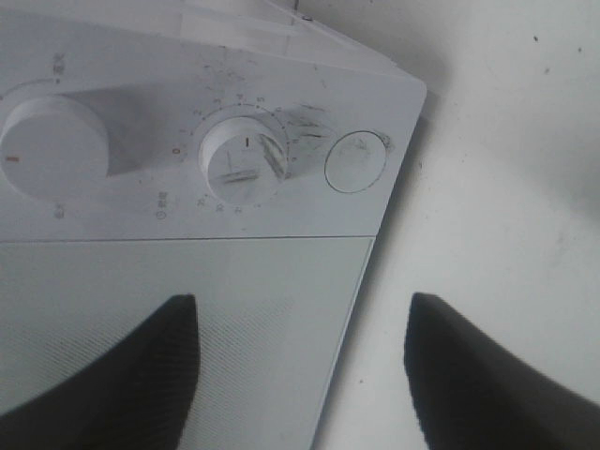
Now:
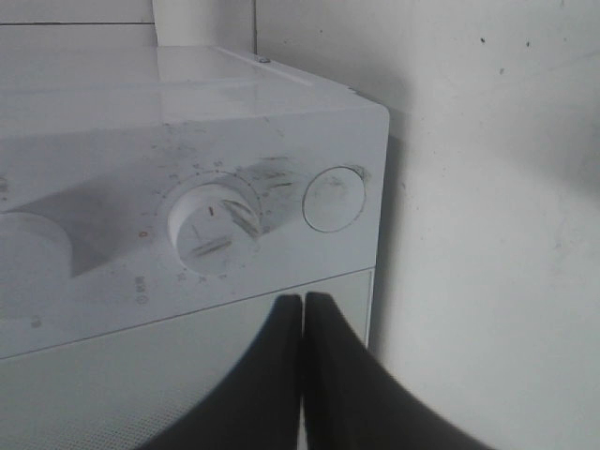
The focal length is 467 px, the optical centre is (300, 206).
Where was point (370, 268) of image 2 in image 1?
[372, 236]
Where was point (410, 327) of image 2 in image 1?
[394, 299]
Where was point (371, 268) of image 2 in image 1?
[372, 236]
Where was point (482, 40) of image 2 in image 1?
[535, 38]
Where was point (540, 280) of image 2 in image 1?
[535, 270]
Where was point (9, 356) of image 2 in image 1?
[24, 238]
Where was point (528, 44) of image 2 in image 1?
[579, 50]
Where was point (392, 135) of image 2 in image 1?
[421, 114]
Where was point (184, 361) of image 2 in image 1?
[182, 282]
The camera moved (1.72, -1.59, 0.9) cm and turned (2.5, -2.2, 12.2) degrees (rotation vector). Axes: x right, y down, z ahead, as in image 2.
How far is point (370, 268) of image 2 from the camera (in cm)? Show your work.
Same point in image 1: (372, 236)
Lens distortion: small
Without the rotation = (372, 236) rotated by (-2.5, 2.2, -12.2) degrees = (398, 239)
Disparity in y = 239 - 268 = -29 px
Pixels from centre = 239 - 206 = 33 px
Depth = (focal length * move down - pixels from centre * move ahead) / disparity = (467 * (-1.59) - 33 * 0.9) / (-29) = (-742.53 - 29.7) / (-29) = -772.23 / (-29) = 26.6 cm
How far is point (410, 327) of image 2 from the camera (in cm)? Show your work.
Same point in image 1: (394, 299)
Lens distortion: small
Without the rotation = (394, 299) rotated by (-2.5, 2.2, -12.2) degrees = (434, 297)
Disparity in y = 297 - 327 = -30 px
Pixels from centre = 297 - 206 = 91 px
Depth = (focal length * move down - pixels from centre * move ahead) / disparity = (467 * (-1.59) - 91 * 0.9) / (-30) = (-742.53 - 81.9) / (-30) = -824.43 / (-30) = 27.5 cm
